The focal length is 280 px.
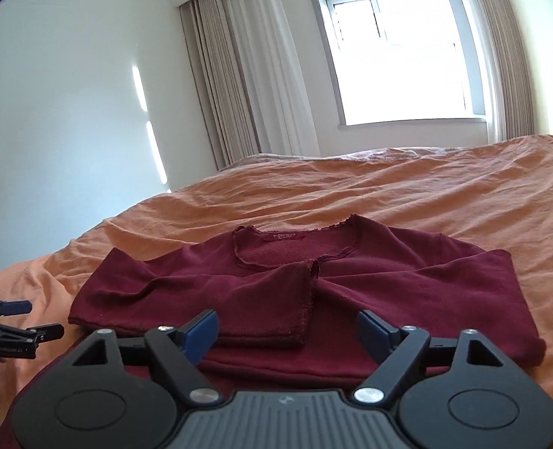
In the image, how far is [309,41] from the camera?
7.399 feet

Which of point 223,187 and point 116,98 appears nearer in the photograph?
point 223,187

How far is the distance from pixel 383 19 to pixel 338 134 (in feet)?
5.44

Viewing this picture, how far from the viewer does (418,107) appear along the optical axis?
105.14 inches

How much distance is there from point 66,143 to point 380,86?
3034mm

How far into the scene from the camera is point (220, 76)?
2576 mm

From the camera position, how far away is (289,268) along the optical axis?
0.878ft

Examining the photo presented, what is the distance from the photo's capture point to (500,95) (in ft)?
5.38

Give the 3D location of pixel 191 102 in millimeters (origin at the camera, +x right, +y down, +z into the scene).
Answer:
(-881, -1280, 2641)

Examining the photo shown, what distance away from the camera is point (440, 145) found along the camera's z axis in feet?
7.19

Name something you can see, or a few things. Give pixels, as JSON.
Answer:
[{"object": "bed", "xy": [455, 181]}]

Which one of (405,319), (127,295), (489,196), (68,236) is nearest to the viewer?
(405,319)

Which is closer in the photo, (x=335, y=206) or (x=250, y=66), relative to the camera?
(x=335, y=206)

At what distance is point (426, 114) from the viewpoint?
2661mm

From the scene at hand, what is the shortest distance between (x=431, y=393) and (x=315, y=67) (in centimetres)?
277.9

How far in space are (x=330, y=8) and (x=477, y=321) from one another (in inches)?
143.61

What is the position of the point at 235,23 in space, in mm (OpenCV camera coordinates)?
(-434, -2048, 2298)

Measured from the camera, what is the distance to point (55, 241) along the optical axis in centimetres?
136.1
